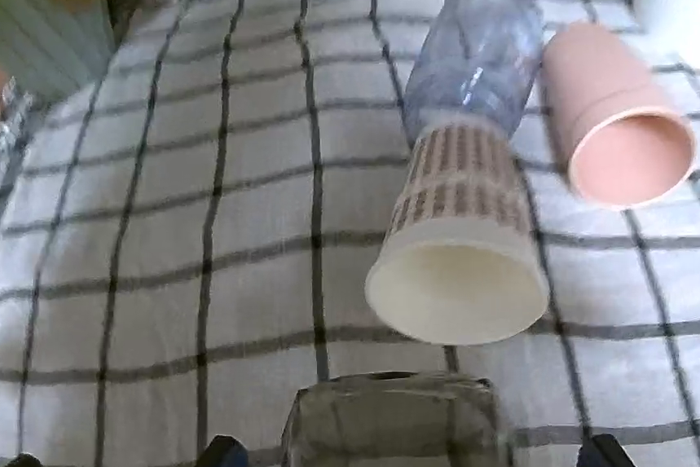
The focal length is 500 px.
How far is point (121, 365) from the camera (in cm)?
23.1
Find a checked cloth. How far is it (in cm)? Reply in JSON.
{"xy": [167, 243], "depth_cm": 26.3}
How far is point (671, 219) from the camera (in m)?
0.265
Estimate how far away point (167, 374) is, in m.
0.230
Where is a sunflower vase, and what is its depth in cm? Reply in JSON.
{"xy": [40, 18], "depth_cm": 25.6}
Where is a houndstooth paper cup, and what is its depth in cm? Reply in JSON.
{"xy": [456, 272], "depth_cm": 19.2}
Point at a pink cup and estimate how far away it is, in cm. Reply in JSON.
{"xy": [629, 147], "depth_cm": 26.0}
